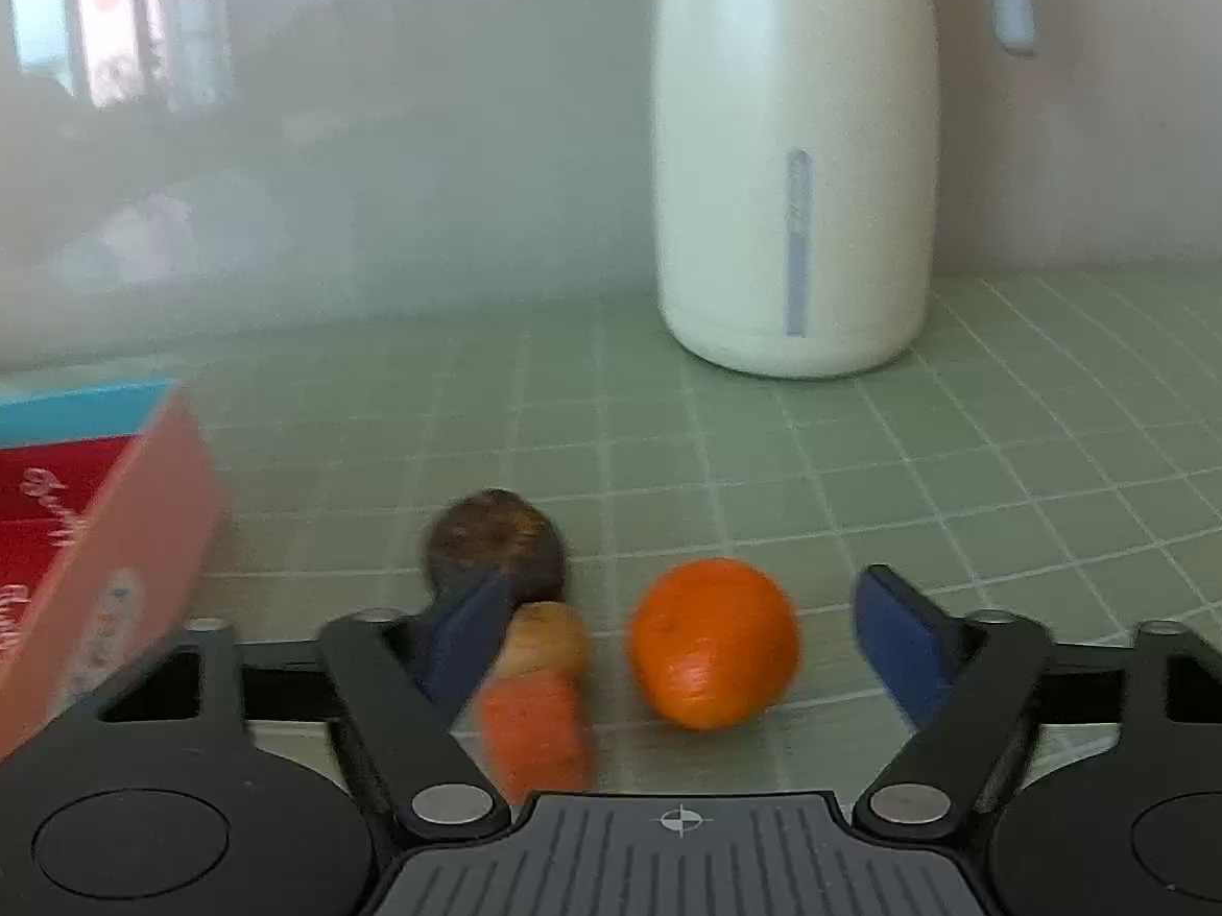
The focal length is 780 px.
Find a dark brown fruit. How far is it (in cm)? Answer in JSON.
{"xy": [496, 537], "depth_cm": 21.6}
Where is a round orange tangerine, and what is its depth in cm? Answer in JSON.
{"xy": [715, 644], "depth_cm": 16.7}
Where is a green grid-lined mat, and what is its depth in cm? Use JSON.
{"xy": [1101, 506], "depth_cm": 25.2}
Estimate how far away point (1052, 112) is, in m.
0.420
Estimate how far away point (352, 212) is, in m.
0.414
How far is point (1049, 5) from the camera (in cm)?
38.8
